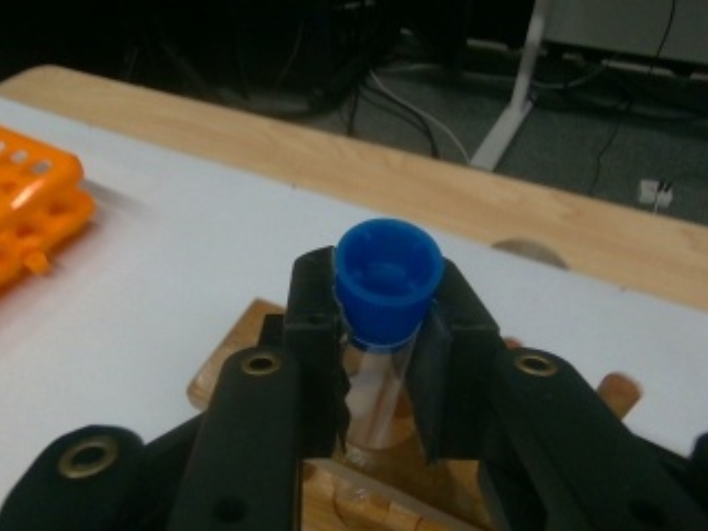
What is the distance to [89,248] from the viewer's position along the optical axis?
28.1 cm

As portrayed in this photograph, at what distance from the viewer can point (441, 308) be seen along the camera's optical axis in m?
0.082

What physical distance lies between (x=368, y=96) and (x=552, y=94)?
2.067ft

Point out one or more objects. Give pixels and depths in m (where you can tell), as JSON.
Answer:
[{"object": "blue-capped tube", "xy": [386, 271], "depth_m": 0.089}, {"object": "wooden rack", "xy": [226, 346]}]

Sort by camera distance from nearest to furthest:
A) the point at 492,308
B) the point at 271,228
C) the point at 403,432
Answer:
the point at 403,432
the point at 492,308
the point at 271,228

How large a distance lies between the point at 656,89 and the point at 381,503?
1959 mm

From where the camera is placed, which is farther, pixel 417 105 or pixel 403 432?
pixel 417 105

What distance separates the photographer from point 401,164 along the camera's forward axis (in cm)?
37.4

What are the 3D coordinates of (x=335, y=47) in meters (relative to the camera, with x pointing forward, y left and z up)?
(1.525, 0.062, 0.694)

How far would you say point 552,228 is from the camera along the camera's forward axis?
1.053 feet

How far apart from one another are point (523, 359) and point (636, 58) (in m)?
2.043

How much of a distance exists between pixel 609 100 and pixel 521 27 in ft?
1.497

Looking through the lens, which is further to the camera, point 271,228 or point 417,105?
point 417,105

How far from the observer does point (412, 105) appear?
168.2 cm

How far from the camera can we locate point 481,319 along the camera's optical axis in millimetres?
79

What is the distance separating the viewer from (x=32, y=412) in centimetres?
20.7

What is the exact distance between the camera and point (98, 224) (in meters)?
0.296

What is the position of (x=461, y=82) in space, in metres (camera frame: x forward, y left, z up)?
(1.790, -0.391, 0.670)
